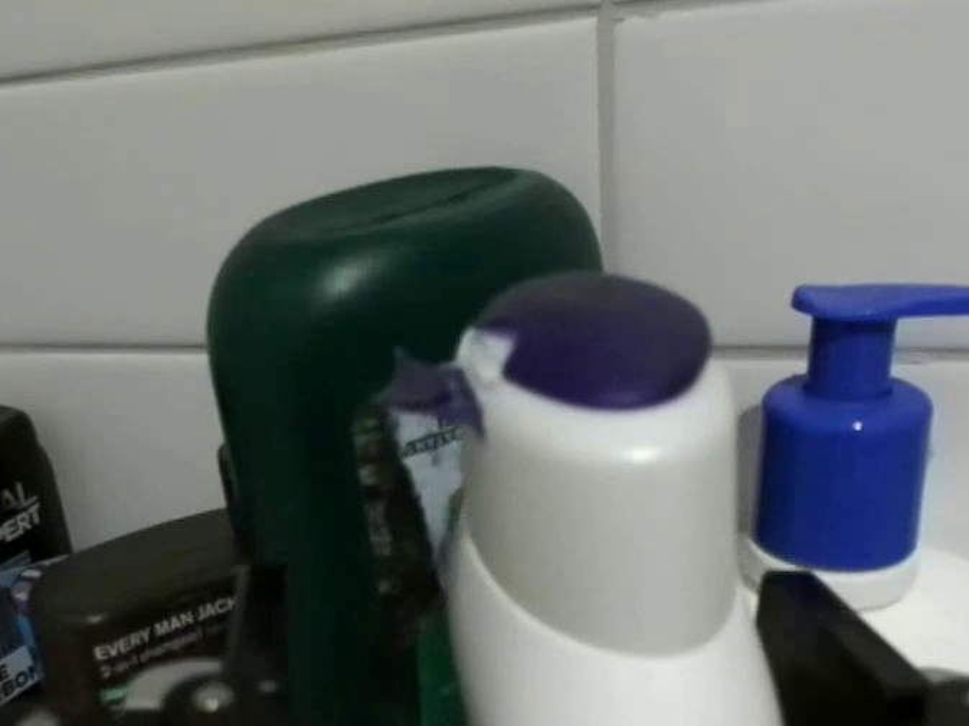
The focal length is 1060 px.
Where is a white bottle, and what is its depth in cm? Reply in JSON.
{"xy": [625, 723], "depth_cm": 11.7}
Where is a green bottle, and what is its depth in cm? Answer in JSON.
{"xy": [314, 484], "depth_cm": 19.6}
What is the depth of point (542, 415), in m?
0.118
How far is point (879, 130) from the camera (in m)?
0.212
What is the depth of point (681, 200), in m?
0.231
